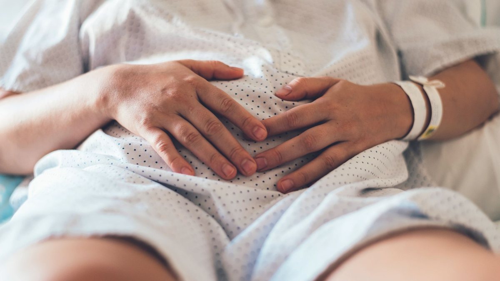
Along the camera's viewing axis, the white plastic wristband seen at (433,102) is 53.1cm out.
The distance between the lens and the point at (363,148) is 47.7cm.
The point at (306,17) appears at a camera distance of 58.5cm.
The point at (448,143) lies at roughly 57.9cm from the camera.
The estimated depth of the point at (286,16) from the camera is 58.6cm.
The 3D distance between the point at (363,148) and the white plastic wristband seen at (433,102) comes to 10.8cm.
